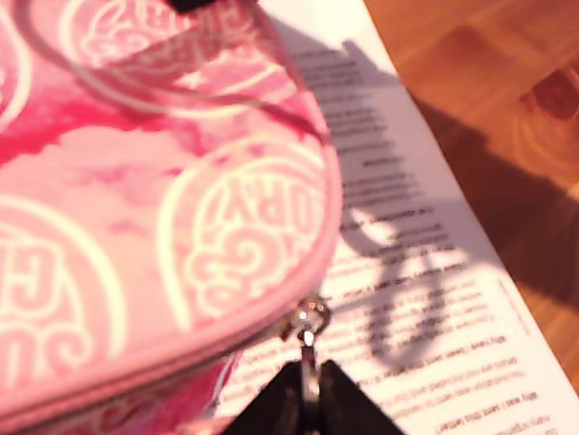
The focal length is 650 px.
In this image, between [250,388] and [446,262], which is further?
[446,262]

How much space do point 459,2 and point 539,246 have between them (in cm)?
14.1

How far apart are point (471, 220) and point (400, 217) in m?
0.03

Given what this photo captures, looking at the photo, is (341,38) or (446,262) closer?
(446,262)

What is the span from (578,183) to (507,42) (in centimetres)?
8.4

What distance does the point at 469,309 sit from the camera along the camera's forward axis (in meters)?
0.24

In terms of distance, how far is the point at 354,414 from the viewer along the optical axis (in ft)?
0.34

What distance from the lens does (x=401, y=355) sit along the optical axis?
0.22 m

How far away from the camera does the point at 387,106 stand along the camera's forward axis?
0.28 m

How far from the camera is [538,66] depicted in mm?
326

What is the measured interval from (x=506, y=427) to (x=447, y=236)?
0.07 metres

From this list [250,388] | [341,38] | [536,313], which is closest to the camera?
[250,388]

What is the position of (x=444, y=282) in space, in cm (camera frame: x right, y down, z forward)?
(5.8, 2.4, 24.1)

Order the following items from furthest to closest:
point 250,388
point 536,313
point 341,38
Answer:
point 341,38 → point 536,313 → point 250,388

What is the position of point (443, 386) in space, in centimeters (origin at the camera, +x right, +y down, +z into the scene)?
(5.2, 5.7, 21.8)

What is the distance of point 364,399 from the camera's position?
0.361ft

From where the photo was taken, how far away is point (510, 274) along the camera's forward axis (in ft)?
0.83

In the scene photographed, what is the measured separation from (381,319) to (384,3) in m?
0.17

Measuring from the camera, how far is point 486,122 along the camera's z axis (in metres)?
0.29

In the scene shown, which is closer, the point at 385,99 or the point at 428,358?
the point at 428,358

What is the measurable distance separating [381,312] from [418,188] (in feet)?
0.20

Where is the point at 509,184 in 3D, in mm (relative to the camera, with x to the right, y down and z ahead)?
(94, -14, 278)

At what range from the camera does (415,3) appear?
0.32 metres
